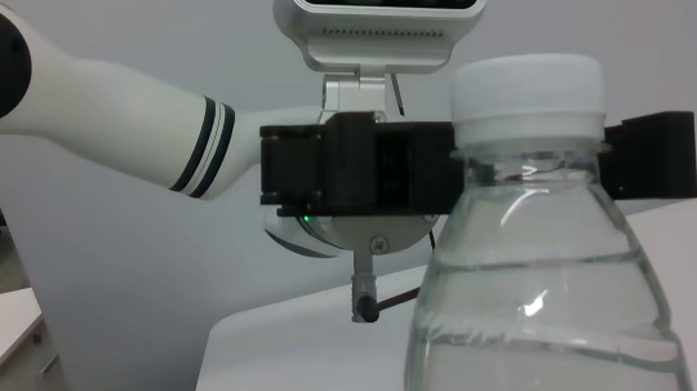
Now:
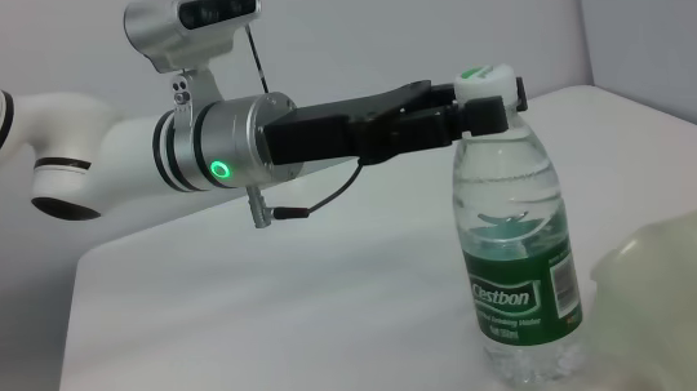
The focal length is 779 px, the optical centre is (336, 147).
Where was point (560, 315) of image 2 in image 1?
out of view
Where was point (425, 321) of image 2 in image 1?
out of view
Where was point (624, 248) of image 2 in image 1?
out of view
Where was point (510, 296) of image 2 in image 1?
out of view
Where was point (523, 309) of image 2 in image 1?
out of view
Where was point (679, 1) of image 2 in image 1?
out of view
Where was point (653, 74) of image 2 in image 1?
out of view
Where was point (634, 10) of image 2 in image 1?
out of view
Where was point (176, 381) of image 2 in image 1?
out of view
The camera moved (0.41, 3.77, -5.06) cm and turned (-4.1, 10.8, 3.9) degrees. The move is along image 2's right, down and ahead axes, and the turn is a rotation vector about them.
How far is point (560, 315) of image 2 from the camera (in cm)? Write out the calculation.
In image 1: out of view, so can't triangulate
Estimated depth ≈ 43.1 cm
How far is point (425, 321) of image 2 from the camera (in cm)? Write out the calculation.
In image 1: out of view, so can't triangulate
Estimated depth ≈ 52.8 cm
